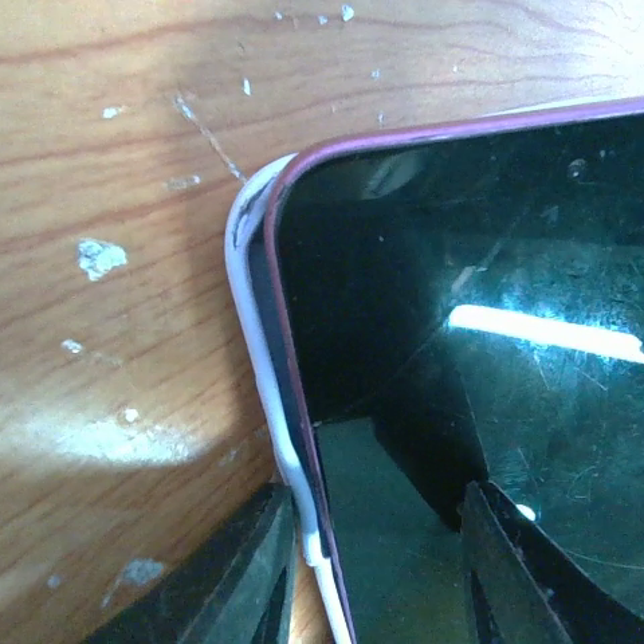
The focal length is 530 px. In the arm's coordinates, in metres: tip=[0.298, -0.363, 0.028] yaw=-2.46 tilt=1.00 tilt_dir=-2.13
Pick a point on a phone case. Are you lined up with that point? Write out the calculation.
Phone case: at (242, 248)
Going straight down, the gripper lands at: (378, 515)
Gap right in the image ≈ -0.019 m
Gap up in the image ≈ 0.049 m
Image right, in the arm's axes = (cos(yaw), sin(yaw)) = (cos(-2.46), sin(-2.46)) = (-0.777, -0.630)
Image up, in the arm's axes = (-sin(yaw), cos(yaw)) = (0.630, -0.777)
Move = gap right × image right + gap up × image up = -0.019 × (-0.777, -0.630) + 0.049 × (0.630, -0.777) = (0.046, -0.026) m
Target = tip + move = (0.298, -0.363) + (0.046, -0.026) = (0.344, -0.389) m
Distance to move = √(0.046² + (-0.026)²) = 0.053 m
Lined up (within 0.02 m)? 0.053 ≥ 0.02, so no
